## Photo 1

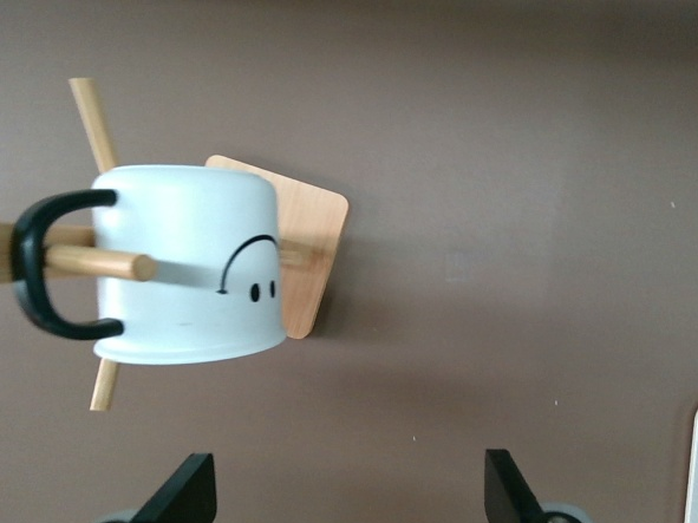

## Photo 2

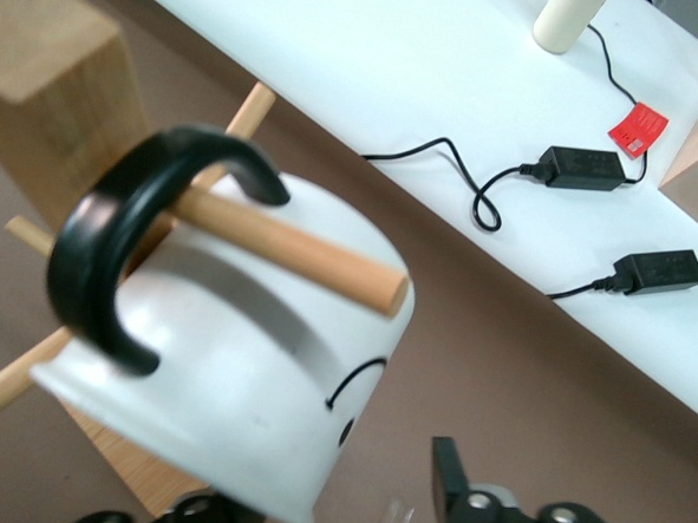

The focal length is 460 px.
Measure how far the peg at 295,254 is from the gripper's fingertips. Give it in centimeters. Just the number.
10.2

